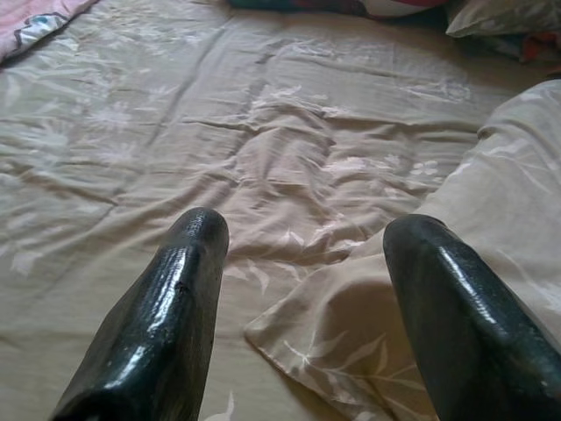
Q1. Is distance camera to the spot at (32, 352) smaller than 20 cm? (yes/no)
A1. No.

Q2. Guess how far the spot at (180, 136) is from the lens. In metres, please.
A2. 0.600

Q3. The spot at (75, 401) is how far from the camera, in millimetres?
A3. 53

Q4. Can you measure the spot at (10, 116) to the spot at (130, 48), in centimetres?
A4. 30.2

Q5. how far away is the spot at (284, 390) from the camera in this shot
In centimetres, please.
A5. 34.9

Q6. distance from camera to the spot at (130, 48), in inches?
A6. 31.0

